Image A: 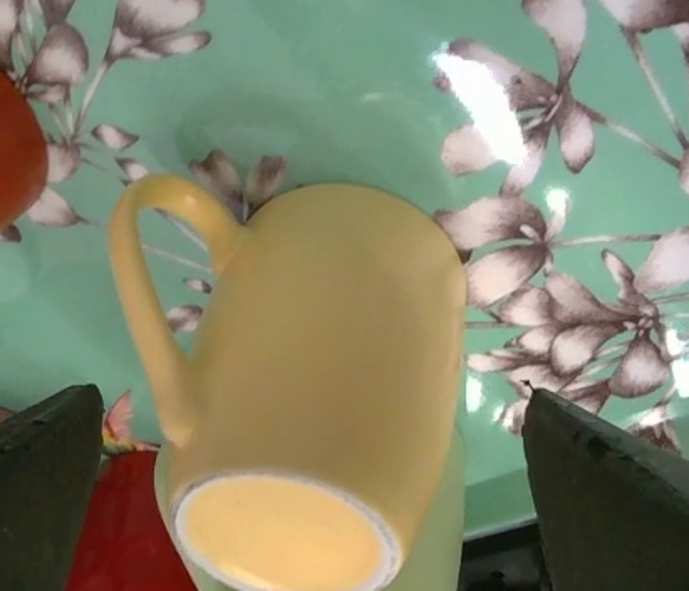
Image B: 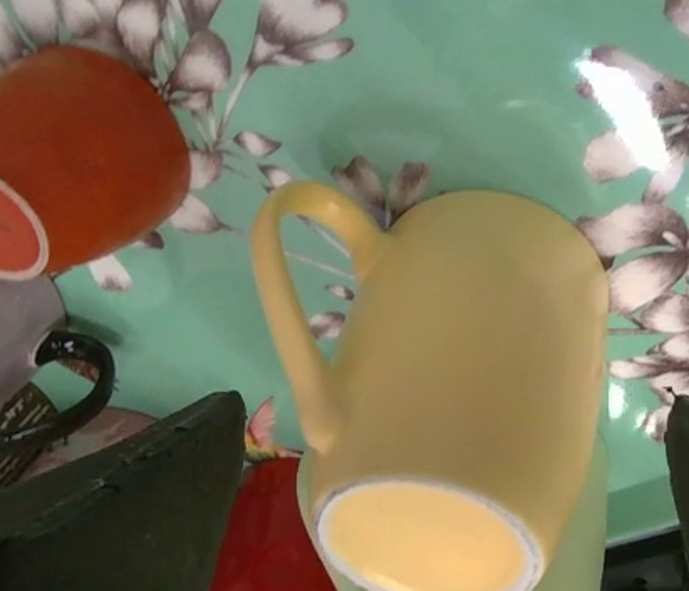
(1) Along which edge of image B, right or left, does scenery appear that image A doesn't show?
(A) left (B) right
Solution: A
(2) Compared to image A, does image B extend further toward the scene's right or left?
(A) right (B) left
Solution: B
